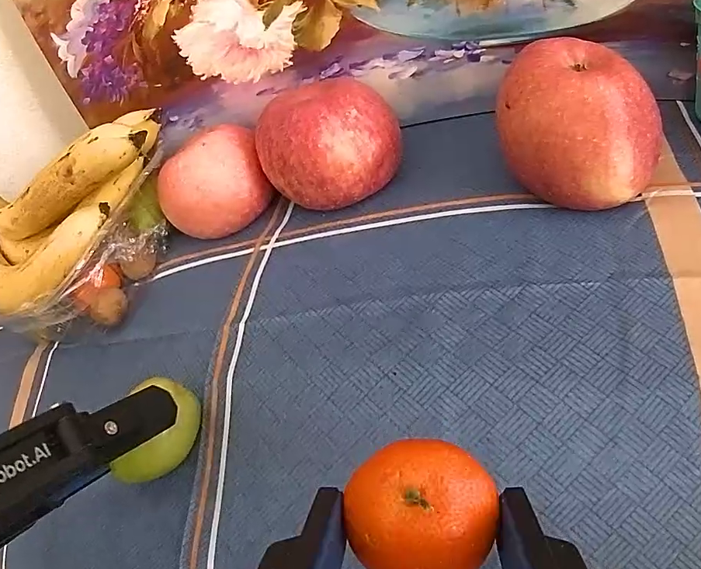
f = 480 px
Q1. Camera-to-surface at <428, 241> range? Report lengths in millimetres. Digits only.
A1. 220

Q2. Depth reading at the surface at <471, 198>? Report lengths in millimetres. Digits only.
A2. 228

Q3. Guess how far the surface at <367, 45> is from the lens. Report lengths in millimetres. Digits only.
A3. 260

